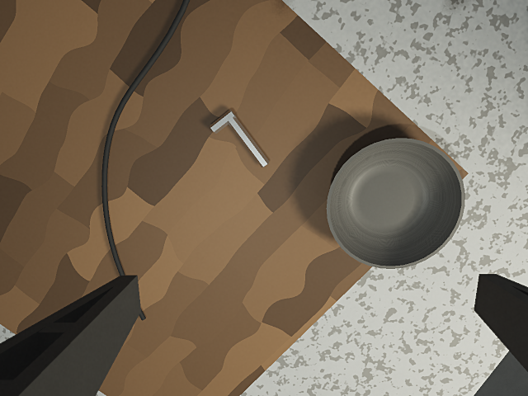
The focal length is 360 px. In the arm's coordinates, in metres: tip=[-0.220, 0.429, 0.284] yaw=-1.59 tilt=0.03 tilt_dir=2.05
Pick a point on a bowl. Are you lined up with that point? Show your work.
Bowl: at (395, 203)
Where the gripper would land: (287, 155)
Error right in the picture ~ 0.108 m
Error up in the picture ~ -0.047 m
Picture right, in the arm's axes = (cos(yaw), sin(yaw)) = (cos(-1.59), sin(-1.59)) = (-0.019, -1.000)
Picture up, in the arm's axes = (-sin(yaw), cos(yaw)) = (1.000, -0.019)
Move = error right * picture right + error up * picture up = 0.108 * (-0.019, -1.000) + (-0.047) * (1.000, -0.019) = (-0.049, -0.107) m
Goal = tip + move = (-0.220, 0.429) + (-0.049, -0.107) = (-0.269, 0.322) m
Distance to move = sqrt((-0.049)**2 + (-0.107)**2) = 0.118 m
Lined up (within 0.02 m)? 0.118 >= 0.02, so no
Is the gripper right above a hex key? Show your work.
Hex key: at (241, 134)
Where the gripper would land: (287, 155)
Error right in the picture ~ -0.043 m
Error up in the picture ~ 0.020 m
Picture right, in the arm's axes = (cos(yaw), sin(yaw)) = (cos(-1.59), sin(-1.59)) = (-0.019, -1.000)
Picture up, in the arm's axes = (-sin(yaw), cos(yaw)) = (1.000, -0.019)
Move = error right * picture right + error up * picture up = -0.043 * (-0.019, -1.000) + 0.020 * (1.000, -0.019) = (0.021, 0.043) m
Goal = tip + move = (-0.220, 0.429) + (0.021, 0.043) = (-0.199, 0.472) m
Distance to move = sqrt(0.021**2 + 0.043**2) = 0.048 m
Lined up (within 0.02 m)? 0.048 >= 0.02, so no
